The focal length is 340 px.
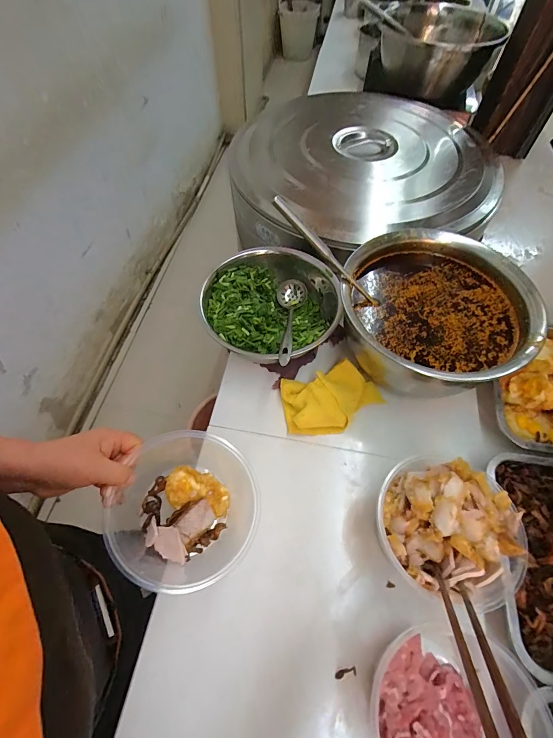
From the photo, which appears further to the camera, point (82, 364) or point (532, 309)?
point (82, 364)

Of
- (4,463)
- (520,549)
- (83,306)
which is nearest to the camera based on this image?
(4,463)

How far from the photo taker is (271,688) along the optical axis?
1.316 ft

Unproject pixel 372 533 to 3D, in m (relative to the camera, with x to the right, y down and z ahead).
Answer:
(0.141, 0.242, 0.494)

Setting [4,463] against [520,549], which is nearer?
[4,463]

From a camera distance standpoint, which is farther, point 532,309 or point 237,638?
point 532,309

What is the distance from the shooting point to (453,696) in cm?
38.3

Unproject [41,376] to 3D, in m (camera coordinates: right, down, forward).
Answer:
(-0.786, 0.027, 1.123)

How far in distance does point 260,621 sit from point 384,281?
0.548 m

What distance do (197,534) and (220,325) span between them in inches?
12.96

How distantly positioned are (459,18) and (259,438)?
140.9cm

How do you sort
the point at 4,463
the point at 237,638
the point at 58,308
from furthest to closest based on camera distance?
the point at 58,308
the point at 237,638
the point at 4,463

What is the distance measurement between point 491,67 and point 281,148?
2.128ft

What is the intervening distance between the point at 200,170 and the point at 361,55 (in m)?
1.222

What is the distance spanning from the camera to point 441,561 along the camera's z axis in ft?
1.221

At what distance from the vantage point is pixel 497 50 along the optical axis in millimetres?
947

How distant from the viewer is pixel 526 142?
0.996m

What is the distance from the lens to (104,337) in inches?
57.49

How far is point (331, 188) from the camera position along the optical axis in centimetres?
74.0

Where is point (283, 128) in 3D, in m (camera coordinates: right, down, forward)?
(0.021, -0.682, 0.952)

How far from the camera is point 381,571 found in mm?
468

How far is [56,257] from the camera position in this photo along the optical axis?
106.6 cm

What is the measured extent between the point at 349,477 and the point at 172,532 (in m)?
0.272
